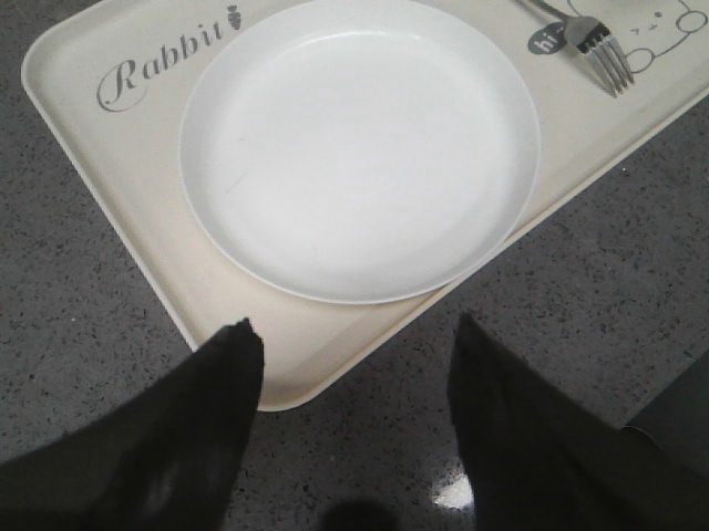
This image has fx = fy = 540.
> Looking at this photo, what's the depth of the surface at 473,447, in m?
0.10 meters
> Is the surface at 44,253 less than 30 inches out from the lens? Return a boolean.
True
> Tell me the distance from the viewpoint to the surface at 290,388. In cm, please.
25 centimeters
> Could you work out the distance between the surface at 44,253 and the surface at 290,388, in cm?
15 centimeters
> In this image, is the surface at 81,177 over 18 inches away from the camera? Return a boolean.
False
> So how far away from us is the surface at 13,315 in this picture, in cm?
27 centimeters
